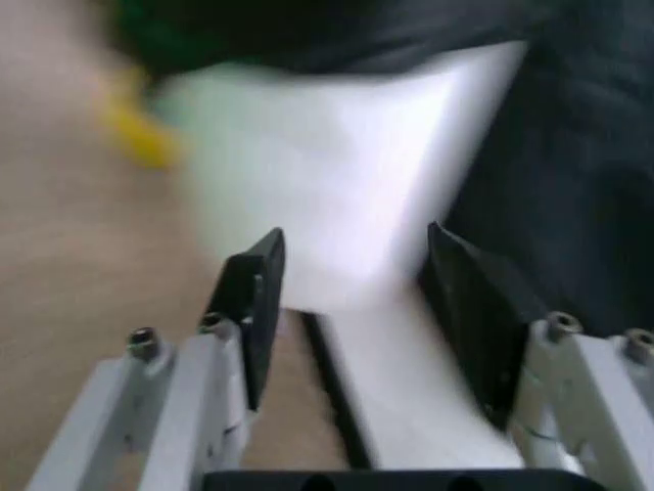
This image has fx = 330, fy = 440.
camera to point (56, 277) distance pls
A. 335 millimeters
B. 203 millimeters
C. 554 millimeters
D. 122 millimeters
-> A
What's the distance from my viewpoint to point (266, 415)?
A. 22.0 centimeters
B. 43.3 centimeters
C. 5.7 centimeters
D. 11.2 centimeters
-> B
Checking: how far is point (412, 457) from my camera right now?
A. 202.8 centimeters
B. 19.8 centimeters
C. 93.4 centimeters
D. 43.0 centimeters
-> D
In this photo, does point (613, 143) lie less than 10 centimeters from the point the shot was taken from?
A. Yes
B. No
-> B
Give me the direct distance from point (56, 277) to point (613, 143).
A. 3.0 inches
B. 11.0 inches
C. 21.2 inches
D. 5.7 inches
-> C
